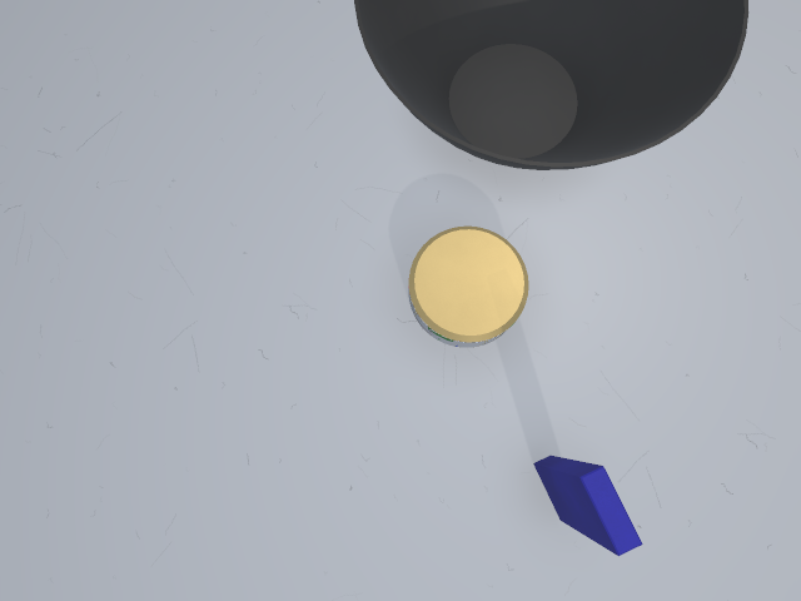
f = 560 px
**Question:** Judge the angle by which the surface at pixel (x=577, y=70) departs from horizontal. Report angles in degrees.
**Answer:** 59 degrees

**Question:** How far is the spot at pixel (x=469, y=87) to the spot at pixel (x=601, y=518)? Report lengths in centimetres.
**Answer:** 34.1 cm

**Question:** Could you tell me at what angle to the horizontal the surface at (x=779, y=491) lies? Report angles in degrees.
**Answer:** 0 degrees

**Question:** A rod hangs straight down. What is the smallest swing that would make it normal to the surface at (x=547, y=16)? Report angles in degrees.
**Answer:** 59 degrees

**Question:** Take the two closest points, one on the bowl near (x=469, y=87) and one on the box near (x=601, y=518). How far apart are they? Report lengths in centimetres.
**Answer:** 16.3 cm

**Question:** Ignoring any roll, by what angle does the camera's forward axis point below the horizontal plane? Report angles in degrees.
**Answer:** 77 degrees

